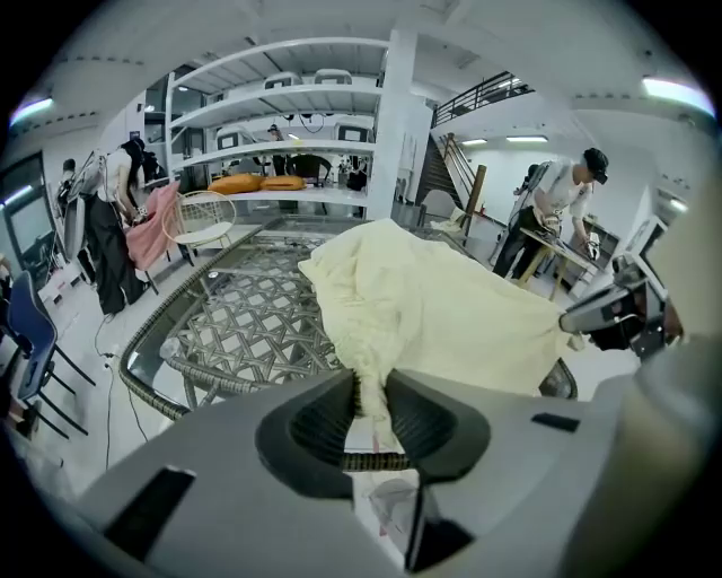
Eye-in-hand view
which farther the surface at [466, 166] vs the surface at [405, 220]: surface at [466, 166]
far object the surface at [304, 291] vs the surface at [272, 379]: surface at [304, 291]
the surface at [452, 190] compared to the surface at [387, 175], nearer: surface at [387, 175]
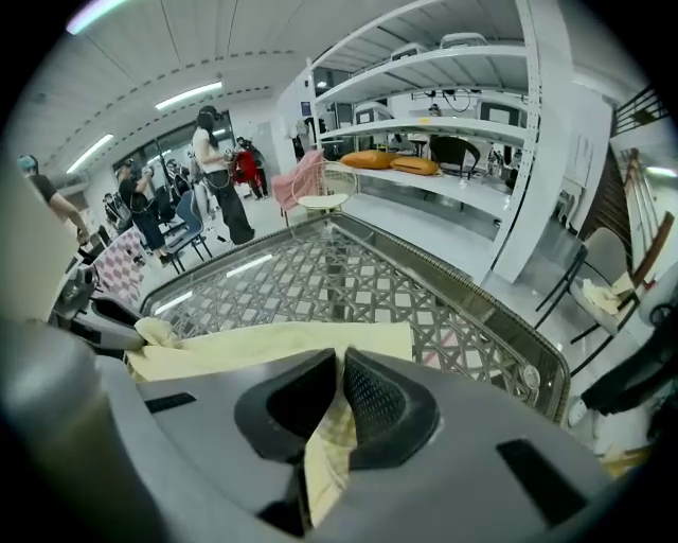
which farther the surface at [435, 182] vs the tabletop located at [319, 272]: surface at [435, 182]
far object the surface at [201, 226] vs the surface at [476, 187]: surface at [201, 226]
the surface at [286, 205] compared to the surface at [277, 385], nearer: surface at [277, 385]
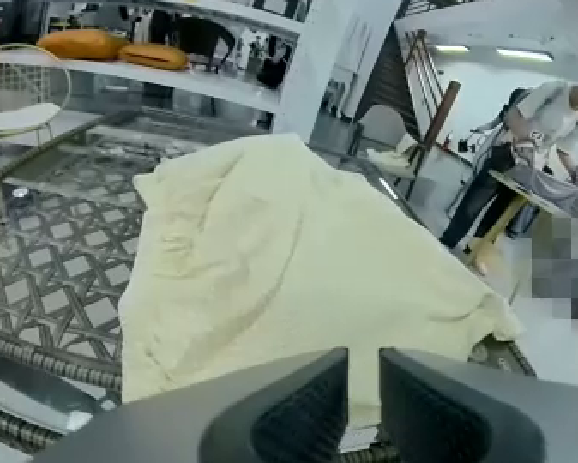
which farther the surface at [208, 321] vs the pants located at [268, 270]: pants located at [268, 270]
far object the surface at [568, 359] vs the surface at [465, 335]: surface at [568, 359]
the surface at [474, 415] compared to the surface at [278, 391], nearer: surface at [474, 415]
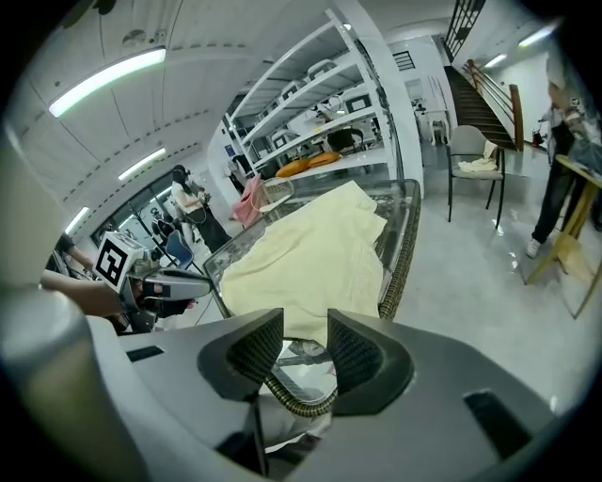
which farther the pants located at [311, 259] vs the surface at [323, 198]: surface at [323, 198]
far object the surface at [251, 346] vs the surface at [330, 316]: surface at [330, 316]
the surface at [196, 160] compared to the surface at [268, 117], nearer: surface at [268, 117]
